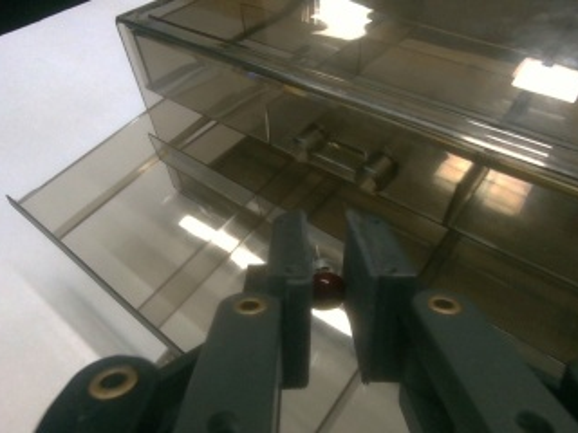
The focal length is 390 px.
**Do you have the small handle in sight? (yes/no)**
yes

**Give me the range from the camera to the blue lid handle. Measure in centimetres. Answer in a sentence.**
This photo doesn't show any blue lid handle.

